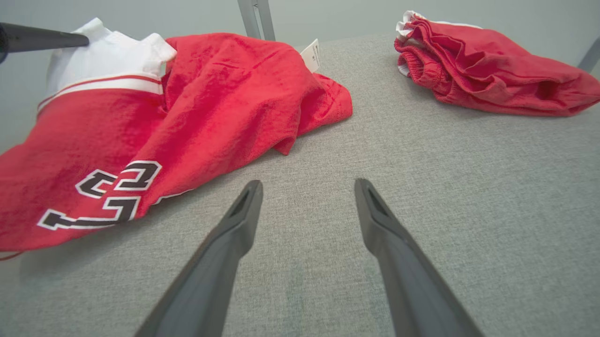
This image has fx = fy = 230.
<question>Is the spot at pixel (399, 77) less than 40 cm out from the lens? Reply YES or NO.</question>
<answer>YES</answer>
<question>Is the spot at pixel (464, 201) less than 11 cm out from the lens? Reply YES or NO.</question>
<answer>NO</answer>
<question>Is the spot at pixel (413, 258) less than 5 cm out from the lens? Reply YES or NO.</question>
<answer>NO</answer>
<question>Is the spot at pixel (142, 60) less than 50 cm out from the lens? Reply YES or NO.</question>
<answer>YES</answer>
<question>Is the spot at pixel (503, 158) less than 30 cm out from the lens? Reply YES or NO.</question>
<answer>YES</answer>
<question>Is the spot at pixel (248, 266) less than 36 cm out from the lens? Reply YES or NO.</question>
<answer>YES</answer>
